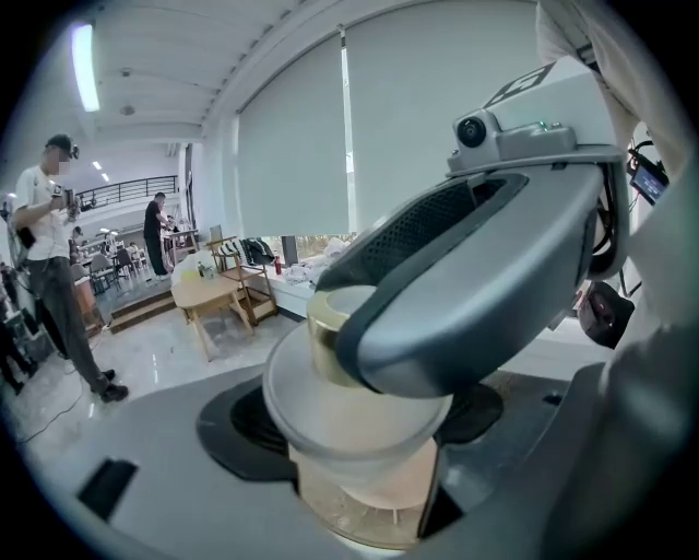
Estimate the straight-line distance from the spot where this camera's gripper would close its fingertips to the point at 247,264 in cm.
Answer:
138.7

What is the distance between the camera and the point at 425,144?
709 mm

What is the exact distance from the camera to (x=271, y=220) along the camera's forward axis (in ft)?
5.081

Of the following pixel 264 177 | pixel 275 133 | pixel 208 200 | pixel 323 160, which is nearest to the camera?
pixel 323 160

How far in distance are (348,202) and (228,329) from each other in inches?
60.35

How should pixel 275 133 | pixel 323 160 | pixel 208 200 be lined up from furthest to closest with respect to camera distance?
pixel 208 200, pixel 275 133, pixel 323 160

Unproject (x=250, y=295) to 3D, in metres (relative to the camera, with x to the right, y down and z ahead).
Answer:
(-1.223, 0.229, 1.830)

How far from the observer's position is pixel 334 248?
105.1cm

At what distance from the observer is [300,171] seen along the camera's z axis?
1176mm

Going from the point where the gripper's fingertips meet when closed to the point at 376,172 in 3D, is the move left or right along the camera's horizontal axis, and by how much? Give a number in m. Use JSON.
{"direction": "right", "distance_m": 0.150}

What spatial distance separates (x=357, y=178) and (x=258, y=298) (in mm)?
1566

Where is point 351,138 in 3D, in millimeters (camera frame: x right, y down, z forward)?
(5, -917, 896)

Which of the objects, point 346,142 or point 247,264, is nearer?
point 346,142

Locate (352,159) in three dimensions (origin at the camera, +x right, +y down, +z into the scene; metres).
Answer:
(0.012, -0.775, 0.943)

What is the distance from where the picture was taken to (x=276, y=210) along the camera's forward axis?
1461mm

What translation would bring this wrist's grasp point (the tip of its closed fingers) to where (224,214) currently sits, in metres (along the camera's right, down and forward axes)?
(-1.678, -0.880, 1.681)

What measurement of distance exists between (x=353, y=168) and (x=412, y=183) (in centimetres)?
40.2

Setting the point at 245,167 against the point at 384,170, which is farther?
the point at 245,167

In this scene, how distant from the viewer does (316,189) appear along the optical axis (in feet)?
3.792

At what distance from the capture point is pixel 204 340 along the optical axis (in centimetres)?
92.8

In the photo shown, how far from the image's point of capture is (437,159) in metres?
0.707

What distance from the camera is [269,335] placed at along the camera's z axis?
1.263 meters

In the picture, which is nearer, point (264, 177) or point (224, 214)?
point (264, 177)

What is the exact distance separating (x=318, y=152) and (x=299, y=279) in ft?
3.275

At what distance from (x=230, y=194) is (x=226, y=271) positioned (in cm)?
108.1

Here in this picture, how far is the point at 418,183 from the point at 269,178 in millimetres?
1409
